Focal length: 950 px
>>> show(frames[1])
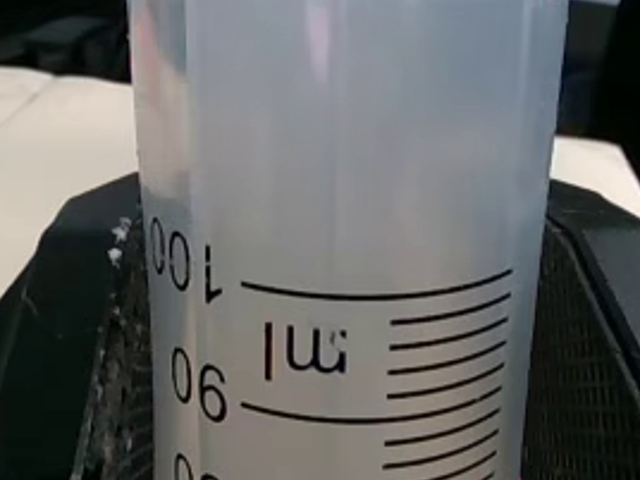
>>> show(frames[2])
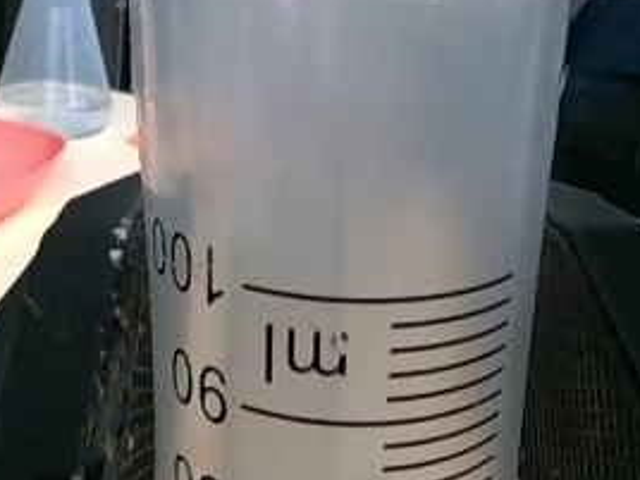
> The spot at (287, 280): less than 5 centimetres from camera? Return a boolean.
False
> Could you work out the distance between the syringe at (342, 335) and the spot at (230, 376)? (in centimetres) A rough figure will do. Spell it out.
One centimetre
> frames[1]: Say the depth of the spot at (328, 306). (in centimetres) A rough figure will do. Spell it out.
Seven centimetres
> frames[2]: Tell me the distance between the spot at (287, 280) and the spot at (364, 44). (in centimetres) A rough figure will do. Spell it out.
Two centimetres
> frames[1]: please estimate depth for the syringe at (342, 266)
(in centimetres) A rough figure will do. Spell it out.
Seven centimetres
